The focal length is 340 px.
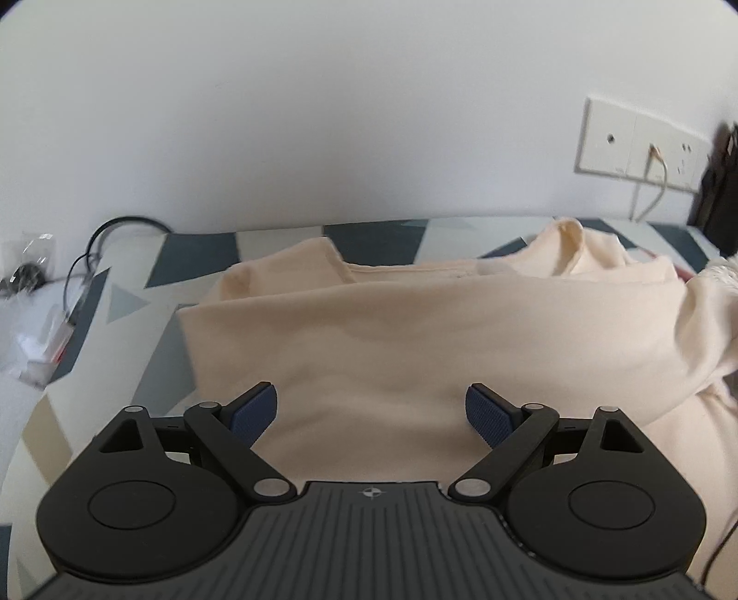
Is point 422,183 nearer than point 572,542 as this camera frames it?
No

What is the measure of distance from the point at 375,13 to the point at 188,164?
0.23 m

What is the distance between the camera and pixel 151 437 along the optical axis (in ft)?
0.23

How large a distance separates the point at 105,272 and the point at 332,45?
33.0 centimetres

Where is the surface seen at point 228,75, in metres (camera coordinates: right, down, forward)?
(-0.133, -0.212, 0.239)

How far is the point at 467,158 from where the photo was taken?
1.062 ft

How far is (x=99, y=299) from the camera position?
10.76 inches

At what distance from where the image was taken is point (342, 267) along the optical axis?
0.852 feet

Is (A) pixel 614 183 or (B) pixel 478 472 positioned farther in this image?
(A) pixel 614 183

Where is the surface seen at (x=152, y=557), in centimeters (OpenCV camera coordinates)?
(-3.7, 4.1, 3.7)

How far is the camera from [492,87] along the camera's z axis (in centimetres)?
27.1

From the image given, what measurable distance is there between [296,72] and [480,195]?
229mm

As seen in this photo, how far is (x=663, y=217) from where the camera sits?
14.25 inches

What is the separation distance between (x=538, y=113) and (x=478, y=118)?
0.07 m

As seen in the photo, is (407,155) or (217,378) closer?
(217,378)

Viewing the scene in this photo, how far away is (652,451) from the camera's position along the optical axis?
61mm

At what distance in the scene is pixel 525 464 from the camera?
6.9 cm

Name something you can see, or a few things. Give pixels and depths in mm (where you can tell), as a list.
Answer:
- wall socket plate [641,139]: 287 mm
- clear packet [28,263]
